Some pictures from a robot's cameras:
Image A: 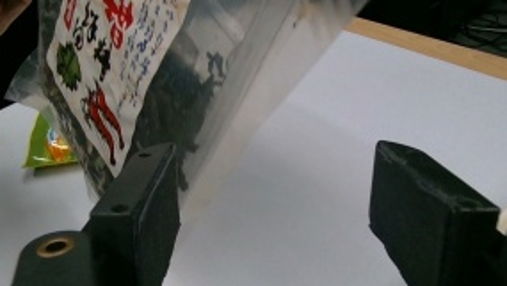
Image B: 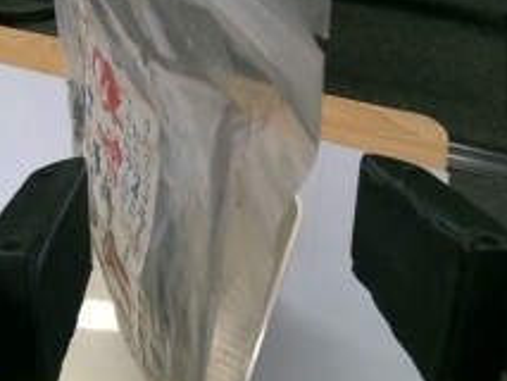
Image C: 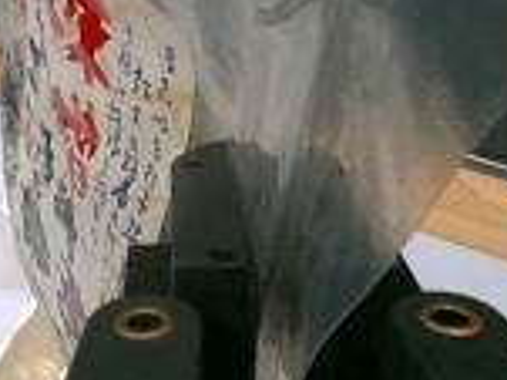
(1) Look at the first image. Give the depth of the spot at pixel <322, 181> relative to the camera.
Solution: 345 mm
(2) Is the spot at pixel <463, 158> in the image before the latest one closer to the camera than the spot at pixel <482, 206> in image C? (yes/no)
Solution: no
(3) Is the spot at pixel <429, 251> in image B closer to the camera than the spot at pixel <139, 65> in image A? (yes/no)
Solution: yes
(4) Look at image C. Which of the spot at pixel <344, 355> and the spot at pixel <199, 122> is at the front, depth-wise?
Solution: the spot at pixel <344, 355>
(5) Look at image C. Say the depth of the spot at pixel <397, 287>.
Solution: 84 mm
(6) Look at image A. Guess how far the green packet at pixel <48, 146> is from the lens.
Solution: 414 mm
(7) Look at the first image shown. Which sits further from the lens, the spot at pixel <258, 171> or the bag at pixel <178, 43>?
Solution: the spot at pixel <258, 171>
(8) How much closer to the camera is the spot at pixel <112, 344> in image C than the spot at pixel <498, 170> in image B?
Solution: 1246 mm
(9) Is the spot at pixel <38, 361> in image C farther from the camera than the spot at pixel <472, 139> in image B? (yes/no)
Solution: no
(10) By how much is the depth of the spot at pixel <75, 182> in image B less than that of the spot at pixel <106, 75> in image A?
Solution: 99 mm
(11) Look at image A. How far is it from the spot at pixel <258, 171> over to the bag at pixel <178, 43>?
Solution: 231 mm
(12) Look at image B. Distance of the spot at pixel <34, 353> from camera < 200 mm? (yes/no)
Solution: yes
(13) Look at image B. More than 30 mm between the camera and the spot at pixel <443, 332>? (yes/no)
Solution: yes
